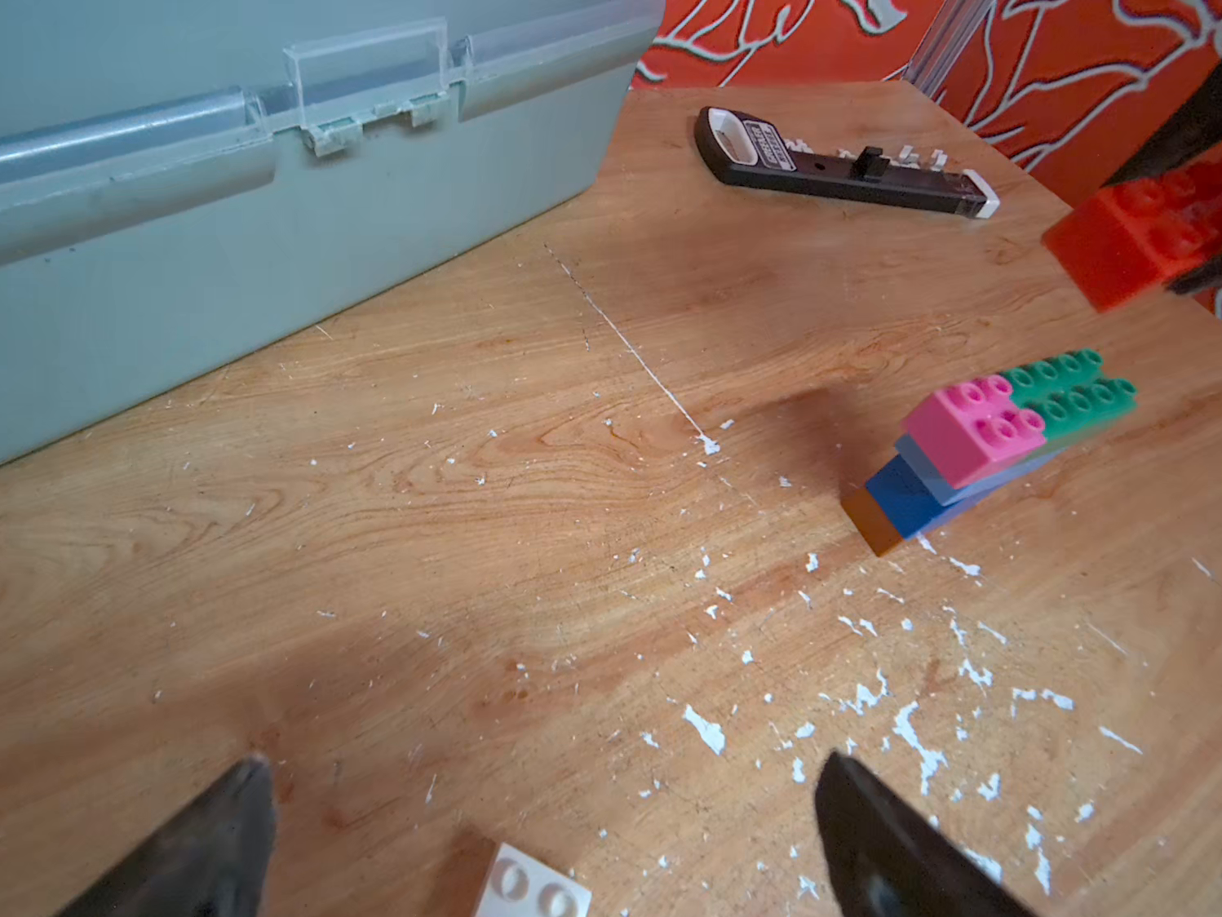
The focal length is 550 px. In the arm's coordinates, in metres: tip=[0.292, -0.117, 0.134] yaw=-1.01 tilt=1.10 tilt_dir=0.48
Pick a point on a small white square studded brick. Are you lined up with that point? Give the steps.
Small white square studded brick: pixel (525, 910)
Spot straight below the gripper: (485, 839)
Gap right in the image ~ 0.012 m
Gap up in the image ~ -0.018 m
Image right, in the arm's axes = (cos(yaw), sin(yaw)) = (cos(-1.01), sin(-1.01)) = (0.532, -0.847)
Image up, in the arm's axes = (-sin(yaw), cos(yaw)) = (0.847, 0.532)
Move = gap right * image right + gap up * image up = 0.012 * (0.532, -0.847) + (-0.018) * (0.847, 0.532) = (-0.009, -0.020) m
New position = tip + move = (0.292, -0.117) + (-0.009, -0.020) = (0.283, -0.137) m
Distance to move = sqrt((-0.009)**2 + (-0.020)**2) = 0.022 m
Lined up (within 0.02 m)? 0.022 >= 0.02, so no
